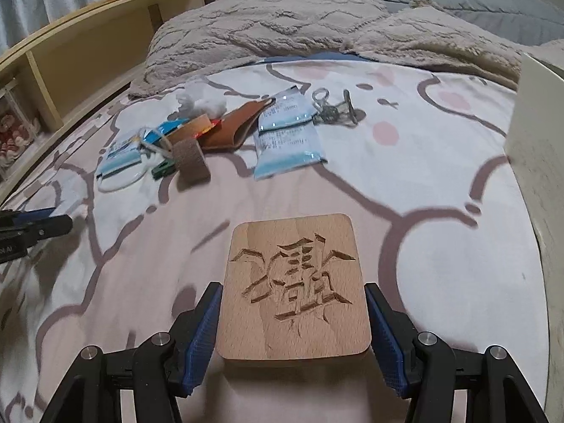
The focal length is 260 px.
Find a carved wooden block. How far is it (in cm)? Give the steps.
Pixel: (295, 300)
Edges: (223, 298), (363, 284)
Size in the image = √((363 − 223)² + (298 − 284)²) = 141 px
Actual size ≈ 6.0 cm
Depth = focal length × actual size ÷ size in the image = 260 × 6.0 ÷ 141 = 11.1 cm
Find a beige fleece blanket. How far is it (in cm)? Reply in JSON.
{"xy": [320, 6], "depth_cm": 47.1}
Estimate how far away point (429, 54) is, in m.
0.332
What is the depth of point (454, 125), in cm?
23.7
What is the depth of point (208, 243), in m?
0.178
